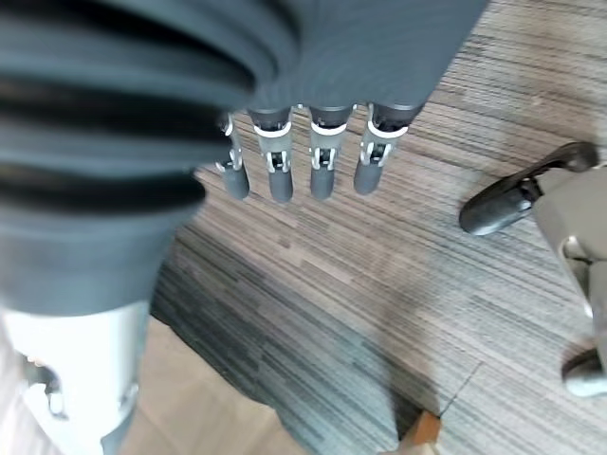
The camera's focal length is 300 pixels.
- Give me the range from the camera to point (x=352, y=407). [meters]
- 0.735 meters from the camera.
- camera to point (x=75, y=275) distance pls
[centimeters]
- About 6.5 centimeters.
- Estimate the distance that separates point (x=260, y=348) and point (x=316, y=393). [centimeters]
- Somewhere around 19.2 centimeters.
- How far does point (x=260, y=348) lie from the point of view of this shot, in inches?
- Around 33.6 inches.
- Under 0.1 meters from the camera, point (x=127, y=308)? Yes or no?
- Yes
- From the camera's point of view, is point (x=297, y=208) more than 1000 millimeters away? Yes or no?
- No
